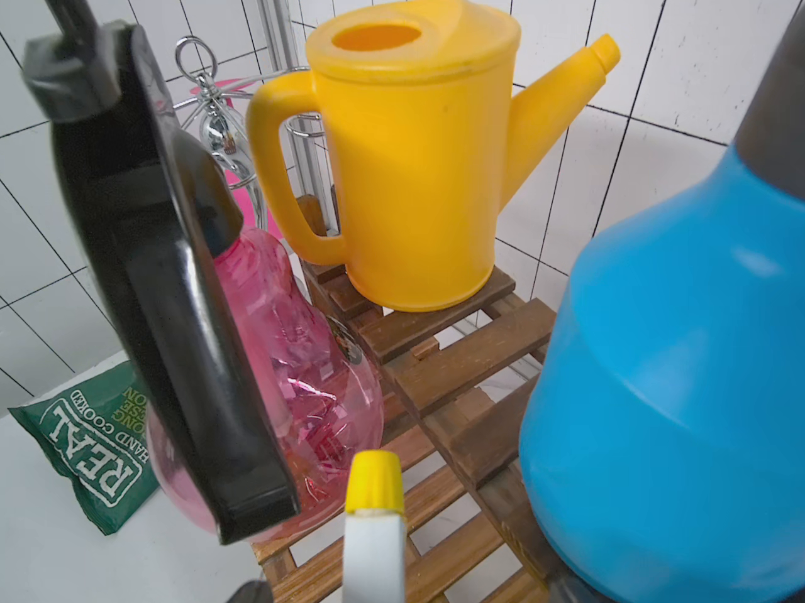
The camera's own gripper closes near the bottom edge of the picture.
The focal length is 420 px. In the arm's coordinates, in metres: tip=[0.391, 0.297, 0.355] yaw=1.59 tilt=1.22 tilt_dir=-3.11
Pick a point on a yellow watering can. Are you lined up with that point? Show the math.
Yellow watering can: pixel (413, 166)
Going straight down, the gripper lands at: (413, 602)
Error right in the image: about 0.000 m
Error up in the image: about 0.160 m
Image right, in the arm's axes = (cos(yaw), sin(yaw)) = (cos(1.59), sin(1.59)) = (-0.019, 1.000)
Image up, in the arm's axes = (-sin(yaw), cos(yaw)) = (-1.000, -0.019)
Move = error right * image right + error up * image up = 0.000 * (-0.019, 1.000) + 0.160 * (-1.000, -0.019) = (-0.160, -0.003) m
New position = tip + move = (0.391, 0.297) + (-0.160, -0.003) = (0.231, 0.294) m
Length of the move = sqrt((-0.160)^2 + (-0.003)^2) = 0.160 m
Lined up (within 0.02 m)? 0.160 >= 0.02, so no
